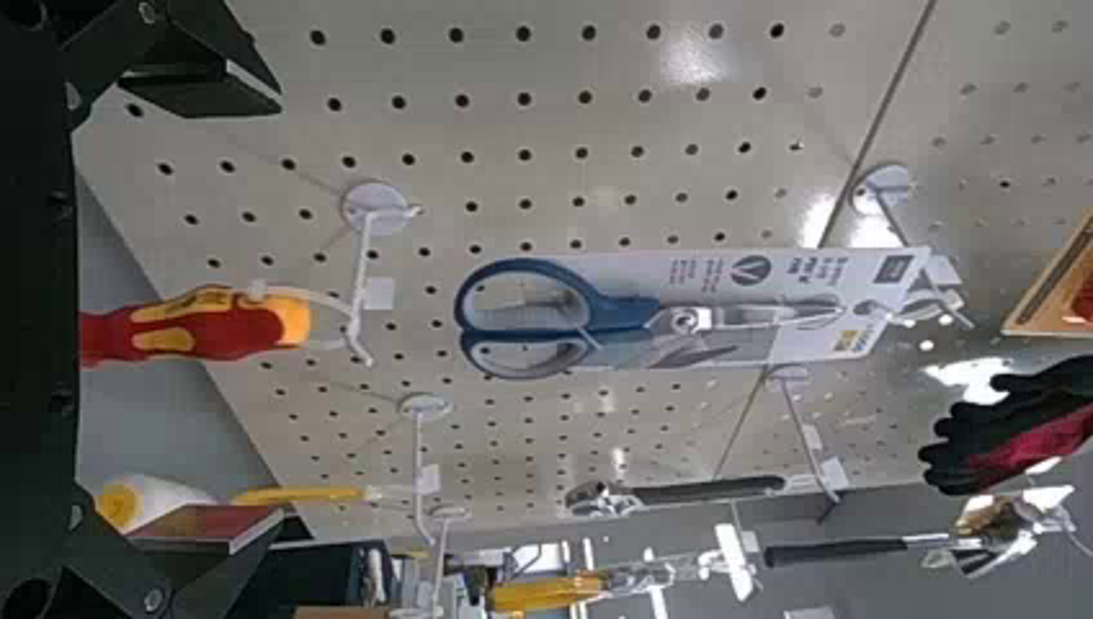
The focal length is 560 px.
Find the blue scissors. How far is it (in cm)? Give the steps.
Location: (594, 323)
Edges: (457, 318), (694, 318)
Span in pixels = 694 - 457 = 237 px
Real span ≈ 10.6 cm
Depth = focal length × real span / span in pixels = 560 × 10.6 / 237 = 25.0 cm
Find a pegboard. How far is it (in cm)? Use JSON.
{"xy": [612, 125], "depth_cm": 27.5}
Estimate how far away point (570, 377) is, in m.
0.414
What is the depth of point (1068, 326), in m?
0.294
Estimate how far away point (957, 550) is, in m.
0.566
